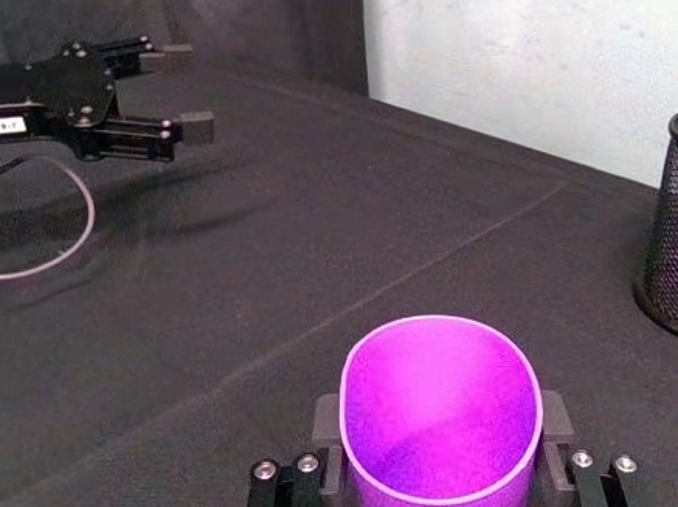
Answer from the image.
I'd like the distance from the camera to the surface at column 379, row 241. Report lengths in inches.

15.9 inches

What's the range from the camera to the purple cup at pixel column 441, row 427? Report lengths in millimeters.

177 millimeters

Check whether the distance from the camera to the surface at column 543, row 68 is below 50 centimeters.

no

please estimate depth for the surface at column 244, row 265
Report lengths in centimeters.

39.3 centimeters

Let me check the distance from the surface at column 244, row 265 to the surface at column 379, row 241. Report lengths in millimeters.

88 millimeters

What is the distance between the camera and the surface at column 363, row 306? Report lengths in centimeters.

34.4 centimeters

